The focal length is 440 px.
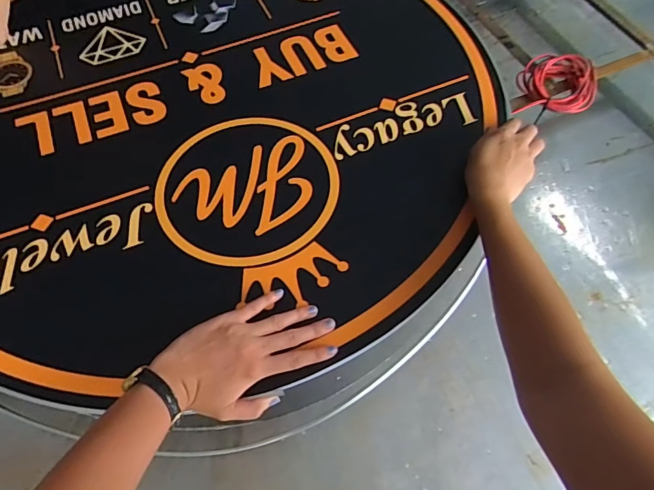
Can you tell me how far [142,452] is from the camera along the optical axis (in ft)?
1.127

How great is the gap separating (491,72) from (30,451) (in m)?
0.849

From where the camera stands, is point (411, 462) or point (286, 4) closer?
point (411, 462)

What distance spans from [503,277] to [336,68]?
0.433 metres

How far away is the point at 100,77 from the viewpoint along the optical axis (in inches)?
27.06

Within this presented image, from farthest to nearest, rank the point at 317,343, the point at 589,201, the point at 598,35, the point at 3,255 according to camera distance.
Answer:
the point at 598,35
the point at 589,201
the point at 3,255
the point at 317,343

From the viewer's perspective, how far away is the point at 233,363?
0.431 metres

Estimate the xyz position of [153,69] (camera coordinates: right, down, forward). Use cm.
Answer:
(-27.2, -27.5, 69.1)

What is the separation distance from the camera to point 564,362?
35.4 centimetres

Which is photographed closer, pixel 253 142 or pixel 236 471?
pixel 236 471

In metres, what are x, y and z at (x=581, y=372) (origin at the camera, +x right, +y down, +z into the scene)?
(0.196, 0.099, 0.340)

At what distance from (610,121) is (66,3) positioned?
1025 mm

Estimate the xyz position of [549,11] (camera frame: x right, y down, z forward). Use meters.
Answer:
(0.563, -0.593, 1.118)

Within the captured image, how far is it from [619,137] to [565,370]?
0.714 metres

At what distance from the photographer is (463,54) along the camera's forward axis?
2.384 ft

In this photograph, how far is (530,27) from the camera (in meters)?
1.052

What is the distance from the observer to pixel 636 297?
664mm

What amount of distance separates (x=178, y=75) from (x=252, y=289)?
387 mm

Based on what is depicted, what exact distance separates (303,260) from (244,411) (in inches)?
7.04

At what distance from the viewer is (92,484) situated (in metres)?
0.293

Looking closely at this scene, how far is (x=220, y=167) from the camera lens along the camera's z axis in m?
0.591

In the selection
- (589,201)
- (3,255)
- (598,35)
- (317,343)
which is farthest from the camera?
(598,35)
